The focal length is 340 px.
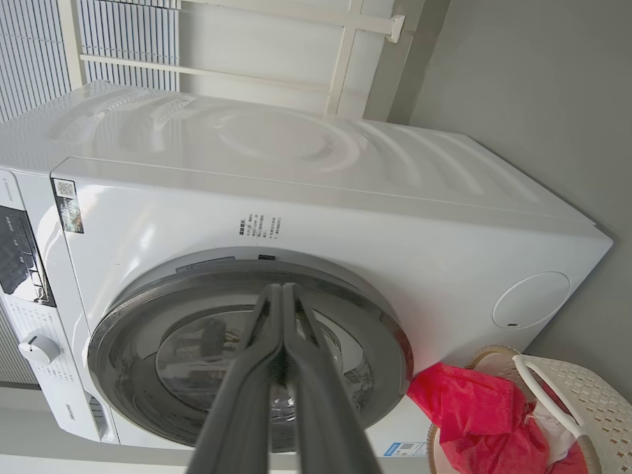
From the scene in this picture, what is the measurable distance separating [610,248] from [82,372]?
0.779 metres

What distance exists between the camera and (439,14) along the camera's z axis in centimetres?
92.6

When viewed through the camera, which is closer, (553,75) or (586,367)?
(586,367)

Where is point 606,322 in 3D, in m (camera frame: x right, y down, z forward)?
(0.367, 0.108, 0.470)

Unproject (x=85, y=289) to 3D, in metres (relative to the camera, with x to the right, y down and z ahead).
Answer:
(-0.307, 0.070, 0.420)

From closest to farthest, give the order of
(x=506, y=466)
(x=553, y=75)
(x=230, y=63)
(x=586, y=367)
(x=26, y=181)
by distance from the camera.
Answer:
1. (x=26, y=181)
2. (x=506, y=466)
3. (x=586, y=367)
4. (x=553, y=75)
5. (x=230, y=63)

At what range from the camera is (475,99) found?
78.5 centimetres

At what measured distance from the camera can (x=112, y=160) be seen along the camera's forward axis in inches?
14.84

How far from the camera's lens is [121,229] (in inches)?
14.73

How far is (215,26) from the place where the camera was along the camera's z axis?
1011 millimetres

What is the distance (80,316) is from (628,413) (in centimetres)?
67.7

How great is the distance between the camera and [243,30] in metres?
1.029

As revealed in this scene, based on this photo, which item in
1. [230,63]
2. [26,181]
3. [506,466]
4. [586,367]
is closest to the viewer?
[26,181]

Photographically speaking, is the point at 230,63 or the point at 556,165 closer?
the point at 556,165

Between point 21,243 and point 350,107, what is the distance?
104.6 centimetres

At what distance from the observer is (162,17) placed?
967 mm

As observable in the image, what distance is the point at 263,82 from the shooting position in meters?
1.100

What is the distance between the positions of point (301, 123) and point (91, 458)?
1.841 meters

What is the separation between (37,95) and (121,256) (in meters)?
1.039

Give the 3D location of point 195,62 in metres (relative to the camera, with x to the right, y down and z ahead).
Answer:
(-0.384, -0.561, 1.054)

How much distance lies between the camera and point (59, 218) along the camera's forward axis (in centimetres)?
36.2

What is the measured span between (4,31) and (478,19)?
1315mm

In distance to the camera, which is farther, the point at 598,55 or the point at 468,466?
the point at 598,55
